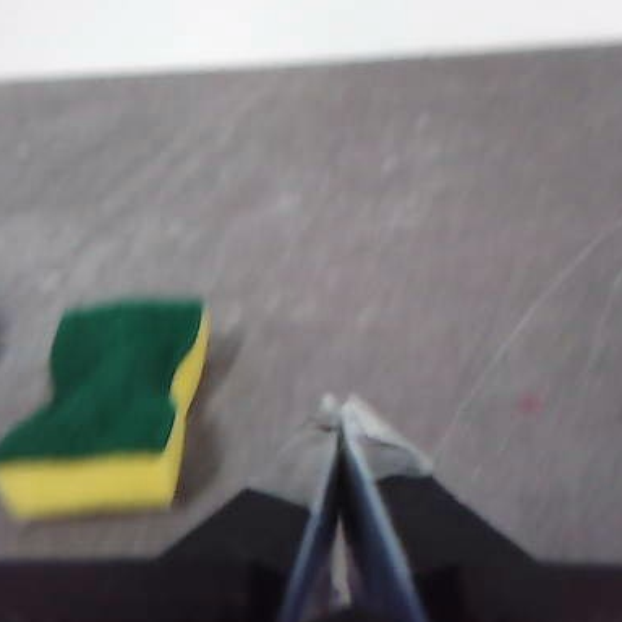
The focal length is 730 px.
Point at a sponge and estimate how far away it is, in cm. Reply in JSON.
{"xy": [99, 451], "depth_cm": 27.2}
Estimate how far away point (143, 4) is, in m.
0.798
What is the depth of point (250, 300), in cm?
40.0
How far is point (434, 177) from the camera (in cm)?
50.2
